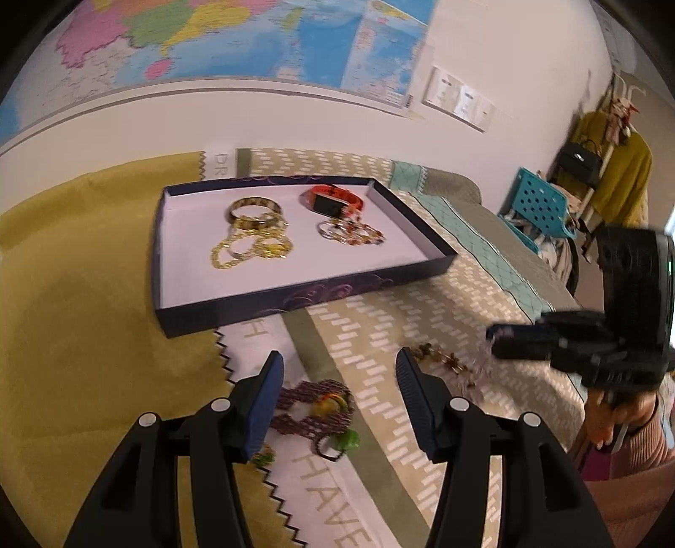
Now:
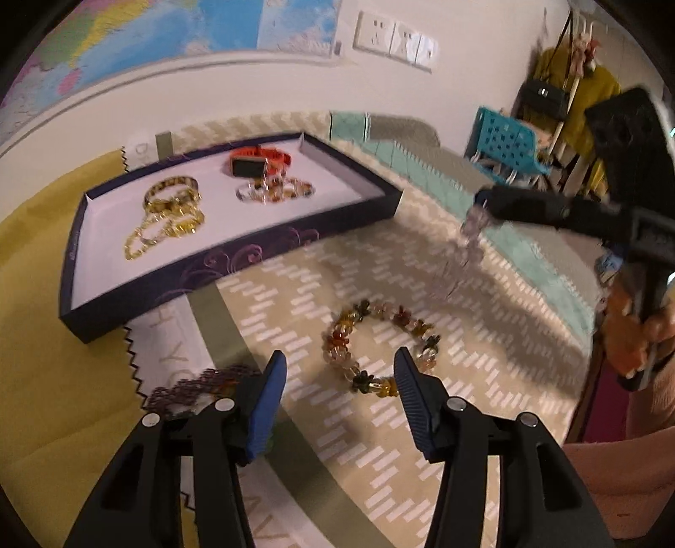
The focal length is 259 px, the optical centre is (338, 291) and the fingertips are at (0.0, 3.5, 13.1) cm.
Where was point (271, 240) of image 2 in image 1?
[358, 282]
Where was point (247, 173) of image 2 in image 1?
[325, 209]
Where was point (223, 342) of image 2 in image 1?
[316, 360]
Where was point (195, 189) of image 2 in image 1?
[279, 214]
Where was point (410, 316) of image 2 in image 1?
[458, 361]
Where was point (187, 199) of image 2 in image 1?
[273, 222]
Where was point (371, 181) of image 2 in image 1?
[431, 241]
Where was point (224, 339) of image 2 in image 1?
[316, 358]
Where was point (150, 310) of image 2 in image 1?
[244, 321]
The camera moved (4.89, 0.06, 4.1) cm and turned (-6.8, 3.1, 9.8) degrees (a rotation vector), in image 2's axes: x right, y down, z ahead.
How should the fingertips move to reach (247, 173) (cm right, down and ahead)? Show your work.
Match in image 1: (325, 209)
Lens distortion: too large to triangulate
Depth by eye ≈ 24.8 cm
Right of the camera ≈ -9.8 cm
Down from the camera ≈ -12.8 cm
Offset = (right, down, depth) - fingertips = (-9.8, -12.8, 24.8) - (0.0, 3.5, 13.1) = (-9.8, -16.3, 11.7) cm
Between the fingers? no
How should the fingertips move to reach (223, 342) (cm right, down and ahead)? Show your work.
Match in image 1: (316, 360)
Lens distortion: too large to triangulate
Depth by eye ≈ 13.9 cm
Right of the camera ≈ -6.7 cm
Down from the camera ≈ 3.0 cm
Offset = (right, down, depth) - fingertips = (-6.7, 3.0, 13.9) - (0.0, 3.5, 13.1) = (-6.7, -0.5, 0.8) cm
Between the fingers? no
